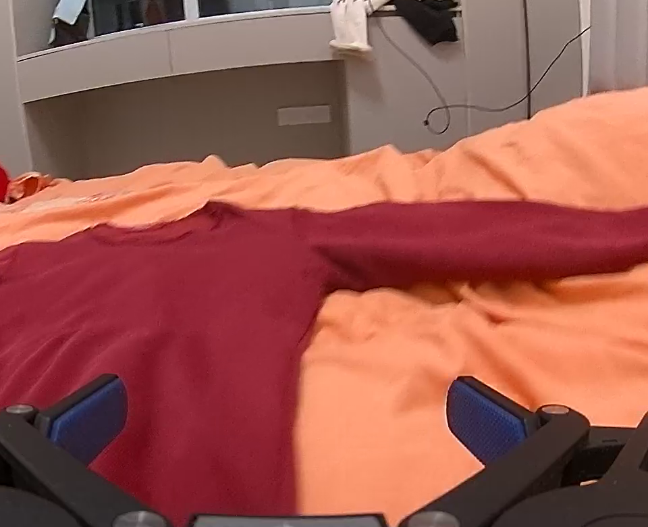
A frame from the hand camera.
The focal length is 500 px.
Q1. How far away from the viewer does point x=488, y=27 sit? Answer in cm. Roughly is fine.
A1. 178 cm

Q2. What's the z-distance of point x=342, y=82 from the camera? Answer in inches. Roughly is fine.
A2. 79 in

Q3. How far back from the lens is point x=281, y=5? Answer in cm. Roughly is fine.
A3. 251 cm

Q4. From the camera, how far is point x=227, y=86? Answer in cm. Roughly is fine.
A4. 237 cm

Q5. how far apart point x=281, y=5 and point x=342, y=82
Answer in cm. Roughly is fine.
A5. 89 cm

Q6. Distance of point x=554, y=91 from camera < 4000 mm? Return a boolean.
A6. true

